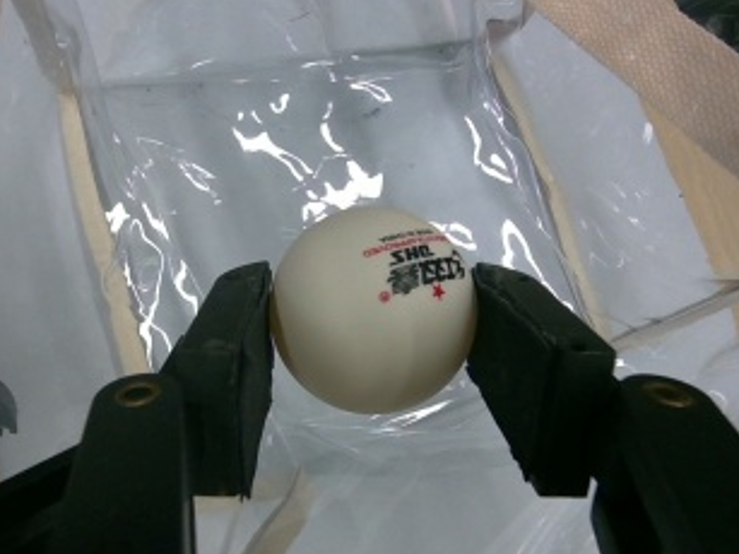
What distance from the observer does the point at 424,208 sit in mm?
289

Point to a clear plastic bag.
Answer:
(326, 131)

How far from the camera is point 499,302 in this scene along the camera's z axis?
8.5cm

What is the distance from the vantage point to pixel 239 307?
0.268 ft

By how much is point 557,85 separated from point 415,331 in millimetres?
300

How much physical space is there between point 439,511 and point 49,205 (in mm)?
234

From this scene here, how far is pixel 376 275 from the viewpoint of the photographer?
8.3cm

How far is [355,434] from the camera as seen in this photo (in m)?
0.251

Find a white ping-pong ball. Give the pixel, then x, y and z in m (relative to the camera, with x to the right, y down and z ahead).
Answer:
(374, 311), at (0.001, 0.005, 0.081)

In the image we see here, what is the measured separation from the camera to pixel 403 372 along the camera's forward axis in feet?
0.272

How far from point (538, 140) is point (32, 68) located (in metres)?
0.276

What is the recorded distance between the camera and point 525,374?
0.078 meters

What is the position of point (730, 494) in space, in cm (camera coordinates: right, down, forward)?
(3.6, 2.2, 5.4)

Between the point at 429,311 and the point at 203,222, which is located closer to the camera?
the point at 429,311

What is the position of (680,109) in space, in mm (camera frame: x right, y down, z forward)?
(100, -54, 177)

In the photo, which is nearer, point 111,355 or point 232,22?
point 111,355

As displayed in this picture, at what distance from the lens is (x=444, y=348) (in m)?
0.085

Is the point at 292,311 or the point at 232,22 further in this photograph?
the point at 232,22

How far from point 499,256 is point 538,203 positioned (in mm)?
43
